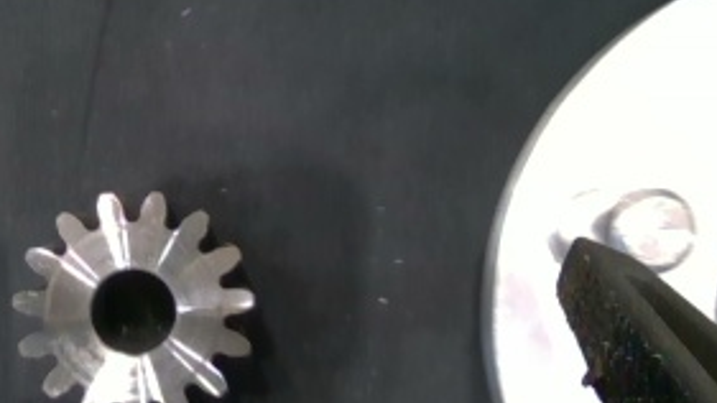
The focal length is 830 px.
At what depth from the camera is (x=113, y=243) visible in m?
0.138

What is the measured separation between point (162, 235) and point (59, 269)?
19 millimetres

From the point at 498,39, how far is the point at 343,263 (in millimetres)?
54

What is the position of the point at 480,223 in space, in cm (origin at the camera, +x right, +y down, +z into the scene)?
(2.4, 0.5, 17.7)

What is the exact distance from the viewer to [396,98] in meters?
0.174

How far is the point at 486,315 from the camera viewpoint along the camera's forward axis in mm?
173

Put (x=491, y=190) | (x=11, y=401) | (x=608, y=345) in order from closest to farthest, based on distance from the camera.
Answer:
1. (x=608, y=345)
2. (x=11, y=401)
3. (x=491, y=190)

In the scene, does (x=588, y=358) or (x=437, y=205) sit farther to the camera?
(x=437, y=205)

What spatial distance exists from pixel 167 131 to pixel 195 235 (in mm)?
32

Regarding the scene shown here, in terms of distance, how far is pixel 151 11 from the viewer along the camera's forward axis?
164 millimetres

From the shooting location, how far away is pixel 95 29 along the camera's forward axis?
0.531ft

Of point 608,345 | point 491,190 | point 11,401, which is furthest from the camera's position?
point 491,190

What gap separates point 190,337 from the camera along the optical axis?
0.140 metres

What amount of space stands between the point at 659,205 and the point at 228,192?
0.250ft

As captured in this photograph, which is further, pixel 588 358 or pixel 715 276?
pixel 715 276

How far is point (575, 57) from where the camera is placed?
0.596ft

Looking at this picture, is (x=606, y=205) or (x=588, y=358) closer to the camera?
(x=588, y=358)

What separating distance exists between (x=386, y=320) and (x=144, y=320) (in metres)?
0.051

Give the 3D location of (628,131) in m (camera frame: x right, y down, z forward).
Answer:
(0.050, -0.013, 0.175)

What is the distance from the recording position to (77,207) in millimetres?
160

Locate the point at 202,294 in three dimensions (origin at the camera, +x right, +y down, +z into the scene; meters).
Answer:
(-0.027, 0.016, 0.141)

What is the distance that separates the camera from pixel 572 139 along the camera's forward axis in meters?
0.173
